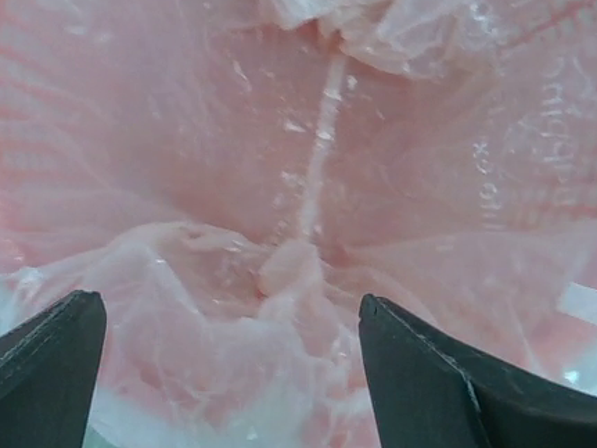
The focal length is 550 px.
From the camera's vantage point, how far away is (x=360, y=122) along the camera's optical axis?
0.343 metres

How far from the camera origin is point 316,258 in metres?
0.335

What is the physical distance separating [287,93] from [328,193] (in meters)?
0.067

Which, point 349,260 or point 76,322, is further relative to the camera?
point 349,260

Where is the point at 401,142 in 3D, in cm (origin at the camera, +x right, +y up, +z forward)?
(6.0, 4.8, 32.9)

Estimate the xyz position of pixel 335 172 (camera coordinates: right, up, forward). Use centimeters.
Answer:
(2.3, 3.2, 34.6)

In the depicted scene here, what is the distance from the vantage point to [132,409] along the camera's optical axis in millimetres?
163

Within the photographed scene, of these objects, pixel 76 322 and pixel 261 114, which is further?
pixel 261 114

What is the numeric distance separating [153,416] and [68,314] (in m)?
0.061

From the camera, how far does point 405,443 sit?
0.112 metres

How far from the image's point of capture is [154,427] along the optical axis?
0.163 metres

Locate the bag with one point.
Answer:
(269,318)

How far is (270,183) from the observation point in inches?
13.46

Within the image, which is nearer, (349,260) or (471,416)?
(471,416)

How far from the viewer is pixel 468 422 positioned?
8.2 centimetres

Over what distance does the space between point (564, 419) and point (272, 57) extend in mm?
300

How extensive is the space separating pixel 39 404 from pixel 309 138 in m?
0.270

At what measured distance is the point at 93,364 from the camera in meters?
0.134
